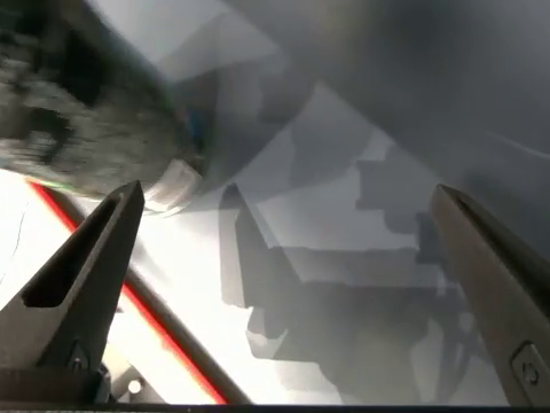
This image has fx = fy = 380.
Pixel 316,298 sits 0.195 m from the camera.
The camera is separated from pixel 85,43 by 0.097 m.
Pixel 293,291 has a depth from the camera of 0.196 m.
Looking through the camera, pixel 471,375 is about 0.182 m away.
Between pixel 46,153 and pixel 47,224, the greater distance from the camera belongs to pixel 47,224.
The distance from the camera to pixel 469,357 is 0.184 m.
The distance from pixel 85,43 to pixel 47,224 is 0.147 m.
